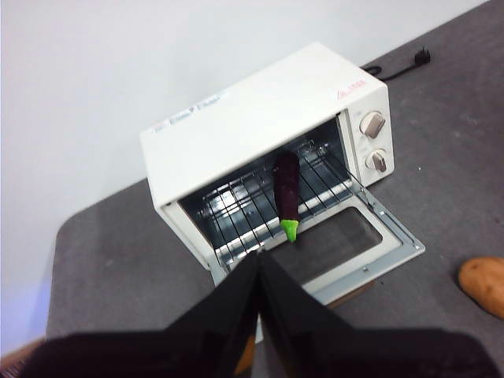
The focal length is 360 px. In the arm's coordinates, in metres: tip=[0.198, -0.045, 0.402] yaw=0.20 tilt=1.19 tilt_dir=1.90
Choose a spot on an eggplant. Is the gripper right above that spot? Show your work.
Eggplant: at (287, 183)
Where the gripper would land: below the picture
Gap right in the picture ≈ -0.041 m
Gap up in the picture ≈ 0.339 m
Picture right, in the arm's axes = (cos(yaw), sin(yaw)) = (cos(0.20), sin(0.20)) = (0.980, 0.199)
Picture up, in the arm's axes = (-sin(yaw), cos(yaw)) = (-0.199, 0.980)
Move = gap right * picture right + gap up * picture up = -0.041 * (0.980, 0.199) + 0.339 * (-0.199, 0.980) = (-0.108, 0.324) m
Goal = tip + move = (0.198, -0.045) + (-0.108, 0.324) = (0.090, 0.279) m
Distance to move = sqrt((-0.108)^2 + 0.324^2) = 0.342 m
Lined up (within 0.02 m)? 0.342 >= 0.02, so no
